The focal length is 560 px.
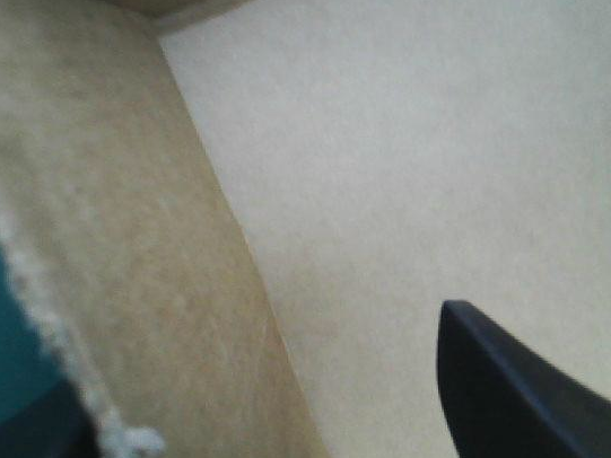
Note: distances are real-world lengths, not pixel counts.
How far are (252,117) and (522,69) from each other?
3.62 inches

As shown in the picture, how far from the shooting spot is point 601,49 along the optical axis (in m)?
0.189

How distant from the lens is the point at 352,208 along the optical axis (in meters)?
0.188

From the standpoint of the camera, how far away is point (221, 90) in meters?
0.179

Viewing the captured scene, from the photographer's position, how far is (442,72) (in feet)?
0.606

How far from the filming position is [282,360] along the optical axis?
18.2 centimetres

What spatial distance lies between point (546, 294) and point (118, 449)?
0.164 m

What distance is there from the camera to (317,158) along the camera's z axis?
185mm

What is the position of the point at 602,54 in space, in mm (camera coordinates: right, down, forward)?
(100, -59, 189)

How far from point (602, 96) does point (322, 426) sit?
0.487 feet

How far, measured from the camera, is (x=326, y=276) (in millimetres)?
191

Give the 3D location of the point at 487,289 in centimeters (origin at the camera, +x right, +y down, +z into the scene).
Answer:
(6.3, 2.1, 19.7)

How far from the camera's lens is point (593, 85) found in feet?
0.624

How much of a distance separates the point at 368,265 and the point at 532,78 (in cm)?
8.4

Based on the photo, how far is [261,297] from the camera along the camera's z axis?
0.181m

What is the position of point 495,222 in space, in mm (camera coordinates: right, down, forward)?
(65, -2, 194)

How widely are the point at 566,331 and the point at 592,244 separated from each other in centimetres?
3.2

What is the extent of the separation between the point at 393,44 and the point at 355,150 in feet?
0.121
